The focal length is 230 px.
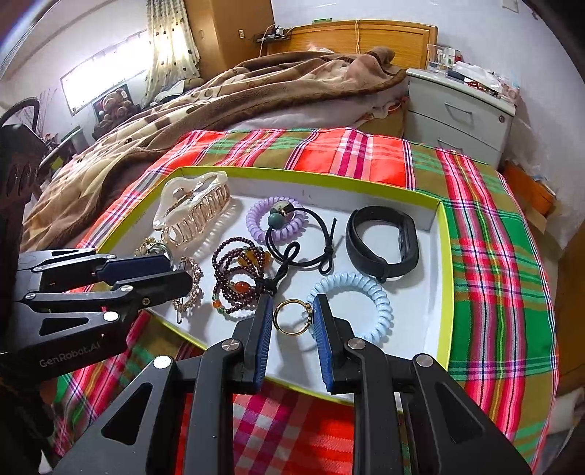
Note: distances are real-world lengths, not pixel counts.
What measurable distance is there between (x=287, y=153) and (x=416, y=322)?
22.6 cm

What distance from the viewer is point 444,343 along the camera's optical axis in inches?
3.41

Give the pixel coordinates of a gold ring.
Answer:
(291,316)

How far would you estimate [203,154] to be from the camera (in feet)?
1.037

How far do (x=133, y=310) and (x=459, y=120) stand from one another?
871mm

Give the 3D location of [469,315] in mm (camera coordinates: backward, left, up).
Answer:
(-116, -126, -49)

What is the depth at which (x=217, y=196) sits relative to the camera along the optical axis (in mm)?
196

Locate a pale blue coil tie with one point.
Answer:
(377, 303)

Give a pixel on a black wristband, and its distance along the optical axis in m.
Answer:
(365, 251), 0.144 m

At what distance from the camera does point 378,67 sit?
22.52 inches

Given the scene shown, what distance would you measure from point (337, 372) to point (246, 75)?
1357mm

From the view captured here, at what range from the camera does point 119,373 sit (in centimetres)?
11.8

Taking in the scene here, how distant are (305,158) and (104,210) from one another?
0.465 metres

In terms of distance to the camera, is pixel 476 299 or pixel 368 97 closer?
pixel 476 299

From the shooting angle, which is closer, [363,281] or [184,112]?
[363,281]

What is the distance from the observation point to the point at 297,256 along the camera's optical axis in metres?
0.168

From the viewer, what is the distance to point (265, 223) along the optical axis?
19.6 centimetres

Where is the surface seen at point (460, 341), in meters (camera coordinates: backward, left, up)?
(-0.108, -0.112, -0.064)

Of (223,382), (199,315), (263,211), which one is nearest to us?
(223,382)

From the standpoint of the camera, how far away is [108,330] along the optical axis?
2.50 inches

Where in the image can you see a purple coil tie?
(255,222)
